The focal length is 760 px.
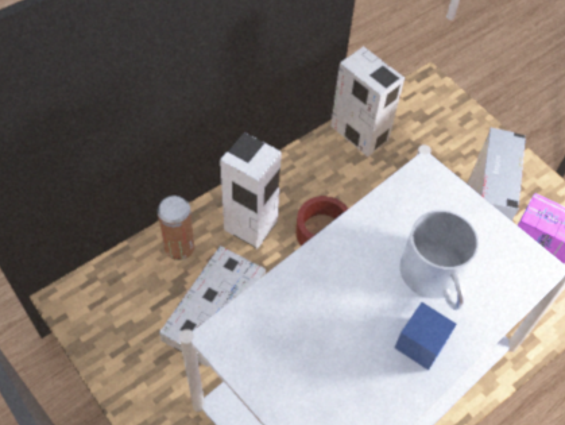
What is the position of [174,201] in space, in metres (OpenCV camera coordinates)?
(-0.176, -0.018, 1.251)

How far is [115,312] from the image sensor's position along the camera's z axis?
128.9cm

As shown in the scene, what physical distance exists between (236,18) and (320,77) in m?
0.419

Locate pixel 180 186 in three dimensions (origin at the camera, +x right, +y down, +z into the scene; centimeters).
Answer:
(-24.9, -6.2, 185.9)

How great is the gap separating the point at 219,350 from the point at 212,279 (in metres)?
0.329

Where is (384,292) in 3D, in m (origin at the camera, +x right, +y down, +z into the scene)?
(0.136, 0.106, 1.017)

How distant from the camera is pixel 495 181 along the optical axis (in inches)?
47.35

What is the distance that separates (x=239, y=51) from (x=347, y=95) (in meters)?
0.325

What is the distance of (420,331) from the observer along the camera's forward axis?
3.062 ft

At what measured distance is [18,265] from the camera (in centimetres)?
167.2

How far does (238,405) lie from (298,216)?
34.3 cm

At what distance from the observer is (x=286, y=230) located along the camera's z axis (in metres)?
1.386

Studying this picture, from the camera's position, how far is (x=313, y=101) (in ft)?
6.462

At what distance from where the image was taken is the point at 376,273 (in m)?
1.031

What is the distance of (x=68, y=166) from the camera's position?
60.51 inches

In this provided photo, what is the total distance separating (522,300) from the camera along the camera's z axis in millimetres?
1018
